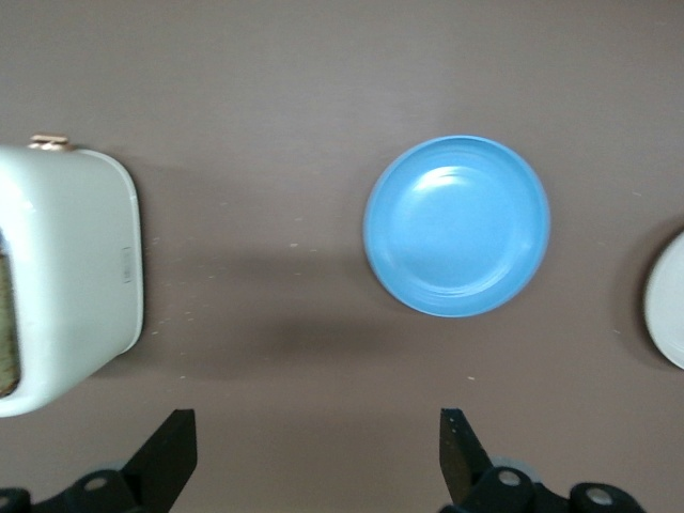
### If the camera swivels sideways, in which direction, left or right, is the white toaster @ (70, 219) lost before it is ever centred?
right

### Which side of the frame, right or left, is free of the white toaster @ (70, 219)?
right

### Suppose the blue plate @ (456, 223) gets nudged to the right in the picture; would it end up more centred?
no

